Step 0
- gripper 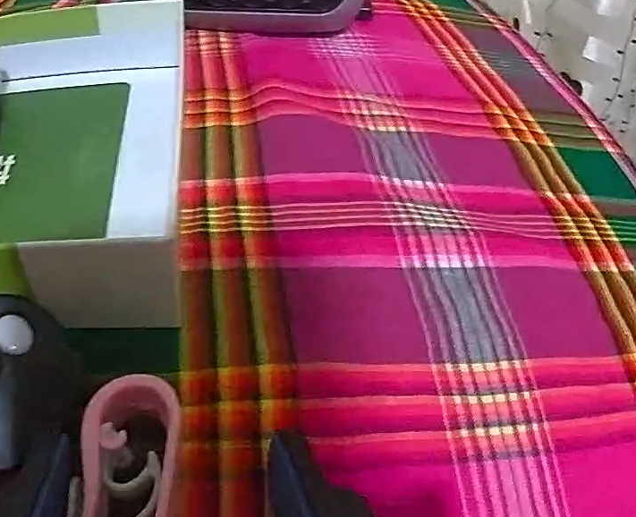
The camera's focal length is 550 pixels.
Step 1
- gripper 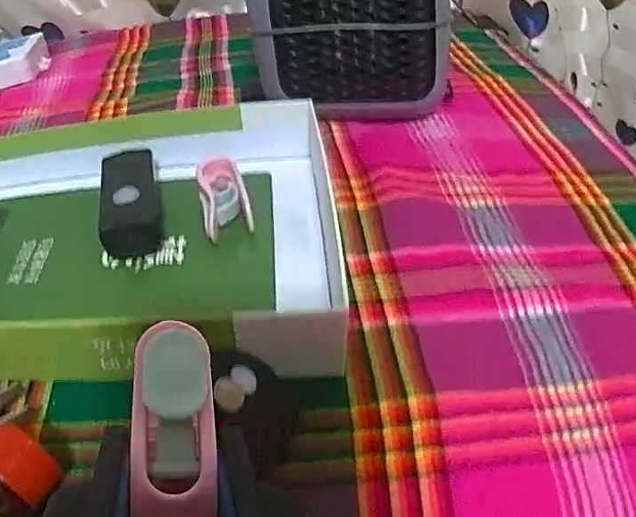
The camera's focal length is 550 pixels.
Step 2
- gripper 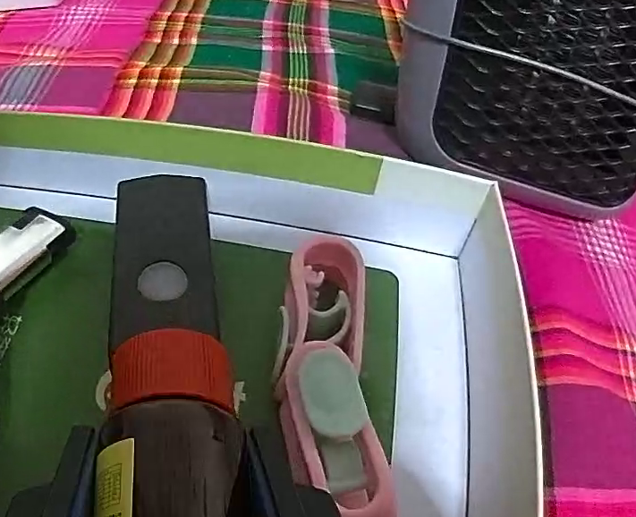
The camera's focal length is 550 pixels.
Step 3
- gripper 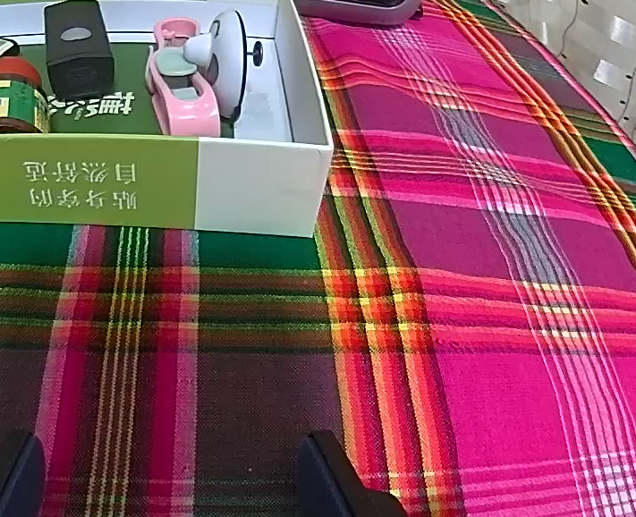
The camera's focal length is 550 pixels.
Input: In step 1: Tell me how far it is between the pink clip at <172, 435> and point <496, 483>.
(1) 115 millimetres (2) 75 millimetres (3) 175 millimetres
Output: (1) 115 millimetres
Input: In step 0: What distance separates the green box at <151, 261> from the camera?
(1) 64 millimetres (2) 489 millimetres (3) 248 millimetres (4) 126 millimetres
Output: (4) 126 millimetres
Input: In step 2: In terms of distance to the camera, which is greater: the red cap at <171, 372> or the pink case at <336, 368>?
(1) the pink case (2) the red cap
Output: (1) the pink case
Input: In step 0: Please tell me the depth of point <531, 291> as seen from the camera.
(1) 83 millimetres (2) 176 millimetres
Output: (2) 176 millimetres
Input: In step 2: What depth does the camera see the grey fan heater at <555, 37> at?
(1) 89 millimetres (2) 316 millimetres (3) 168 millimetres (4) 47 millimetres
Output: (3) 168 millimetres
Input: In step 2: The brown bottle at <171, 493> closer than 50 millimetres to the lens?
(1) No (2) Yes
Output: (1) No
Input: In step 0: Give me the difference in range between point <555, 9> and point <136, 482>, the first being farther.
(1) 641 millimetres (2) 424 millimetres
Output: (2) 424 millimetres
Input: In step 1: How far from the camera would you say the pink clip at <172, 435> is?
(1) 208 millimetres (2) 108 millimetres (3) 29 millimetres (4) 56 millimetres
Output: (2) 108 millimetres
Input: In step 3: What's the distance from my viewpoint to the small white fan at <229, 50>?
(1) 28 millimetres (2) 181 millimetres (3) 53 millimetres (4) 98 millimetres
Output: (2) 181 millimetres
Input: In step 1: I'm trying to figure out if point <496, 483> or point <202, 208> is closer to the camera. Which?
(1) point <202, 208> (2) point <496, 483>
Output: (2) point <496, 483>
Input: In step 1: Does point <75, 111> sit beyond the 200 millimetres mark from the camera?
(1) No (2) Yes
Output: (2) Yes
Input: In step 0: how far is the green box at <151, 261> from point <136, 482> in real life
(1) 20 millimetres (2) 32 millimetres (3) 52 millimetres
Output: (3) 52 millimetres
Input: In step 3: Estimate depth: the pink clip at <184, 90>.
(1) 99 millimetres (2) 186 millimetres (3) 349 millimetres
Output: (2) 186 millimetres
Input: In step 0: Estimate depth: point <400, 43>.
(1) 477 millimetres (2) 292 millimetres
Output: (2) 292 millimetres
